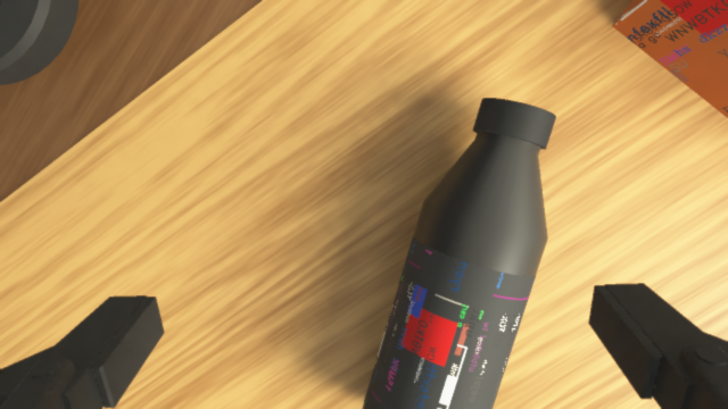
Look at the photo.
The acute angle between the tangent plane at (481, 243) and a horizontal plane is 8 deg.
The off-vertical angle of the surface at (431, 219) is 30 deg.
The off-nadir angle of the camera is 7 deg.
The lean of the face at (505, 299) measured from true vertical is 64 deg.
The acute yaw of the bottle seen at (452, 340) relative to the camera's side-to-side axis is 74 deg.
